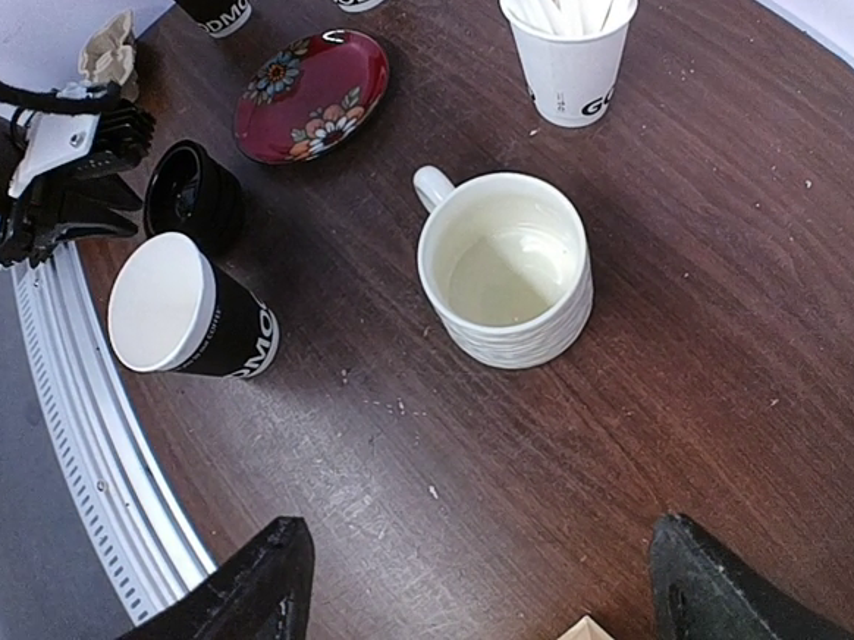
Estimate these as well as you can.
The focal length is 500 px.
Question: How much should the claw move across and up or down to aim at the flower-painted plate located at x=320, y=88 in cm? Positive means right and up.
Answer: (-14.4, +8.3)

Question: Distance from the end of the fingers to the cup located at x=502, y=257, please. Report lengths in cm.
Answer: 23.8

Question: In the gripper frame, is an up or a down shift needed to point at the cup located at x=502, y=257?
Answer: down

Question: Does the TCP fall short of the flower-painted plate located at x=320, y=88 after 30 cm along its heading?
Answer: Yes

